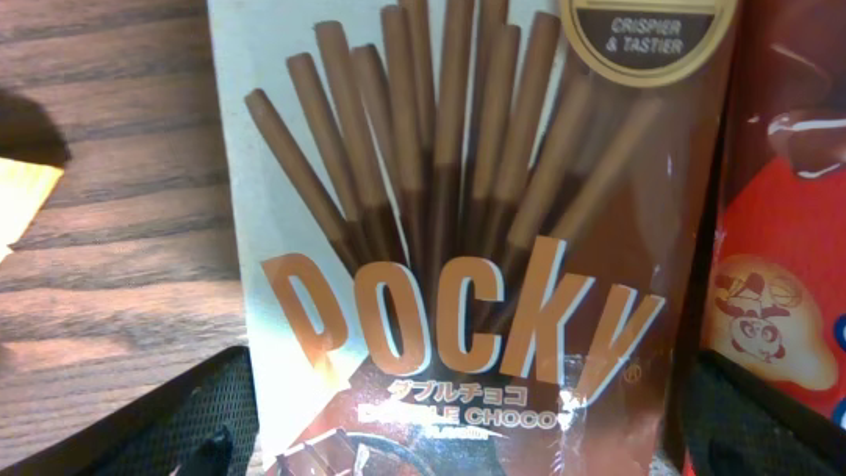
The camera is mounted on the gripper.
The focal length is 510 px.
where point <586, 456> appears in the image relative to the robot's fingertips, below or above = Below.
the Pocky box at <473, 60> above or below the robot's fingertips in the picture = Above.
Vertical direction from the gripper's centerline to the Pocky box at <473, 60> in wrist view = Up.
